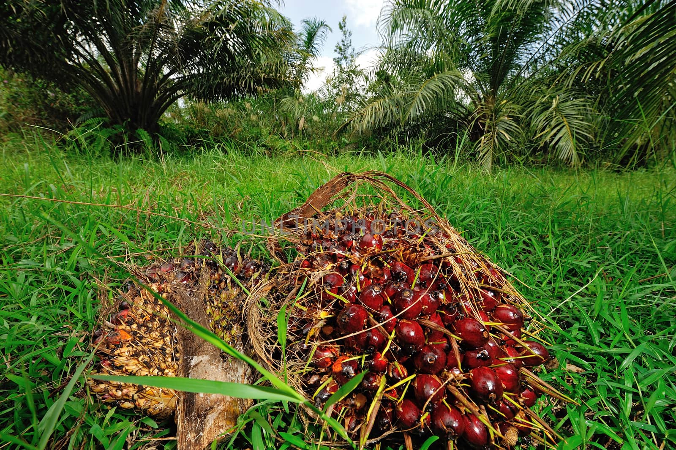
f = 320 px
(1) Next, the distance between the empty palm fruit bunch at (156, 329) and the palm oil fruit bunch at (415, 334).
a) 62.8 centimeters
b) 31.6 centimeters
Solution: b
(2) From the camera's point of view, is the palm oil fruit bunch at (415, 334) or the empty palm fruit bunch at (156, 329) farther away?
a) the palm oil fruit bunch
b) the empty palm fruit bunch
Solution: b
